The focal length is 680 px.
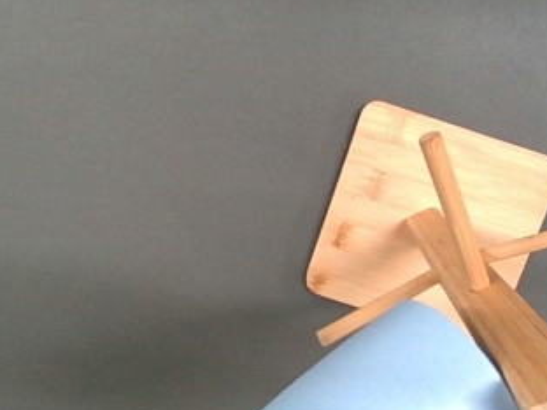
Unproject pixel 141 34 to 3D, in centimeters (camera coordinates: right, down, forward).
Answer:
(-10.4, -13.5, 53.8)

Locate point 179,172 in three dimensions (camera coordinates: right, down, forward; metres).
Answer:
(-0.076, -0.026, 0.551)

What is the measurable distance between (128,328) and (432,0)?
36.0 cm

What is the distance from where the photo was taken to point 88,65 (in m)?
0.544

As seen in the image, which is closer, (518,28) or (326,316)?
(518,28)

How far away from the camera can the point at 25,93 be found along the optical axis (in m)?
0.550

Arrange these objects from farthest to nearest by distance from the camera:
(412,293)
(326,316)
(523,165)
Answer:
(326,316)
(523,165)
(412,293)

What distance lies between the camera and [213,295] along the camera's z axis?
0.564m

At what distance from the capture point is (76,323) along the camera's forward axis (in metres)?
0.575

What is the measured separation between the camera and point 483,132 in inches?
20.97

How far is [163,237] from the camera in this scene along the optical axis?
56.0 cm

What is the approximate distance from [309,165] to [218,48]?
0.383ft

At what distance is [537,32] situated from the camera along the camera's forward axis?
0.520m

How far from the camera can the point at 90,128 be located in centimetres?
55.1

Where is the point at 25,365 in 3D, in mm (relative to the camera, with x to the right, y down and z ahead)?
(-216, 140, 583)

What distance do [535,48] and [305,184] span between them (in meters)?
0.204

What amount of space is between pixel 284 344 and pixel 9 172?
0.269 m

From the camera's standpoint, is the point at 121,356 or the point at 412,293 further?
the point at 121,356

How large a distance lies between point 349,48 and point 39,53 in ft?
0.810

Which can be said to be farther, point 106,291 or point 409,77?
point 106,291

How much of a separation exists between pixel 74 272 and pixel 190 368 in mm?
127

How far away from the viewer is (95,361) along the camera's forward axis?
1.898 feet

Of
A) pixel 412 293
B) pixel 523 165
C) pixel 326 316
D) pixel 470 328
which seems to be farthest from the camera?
pixel 326 316
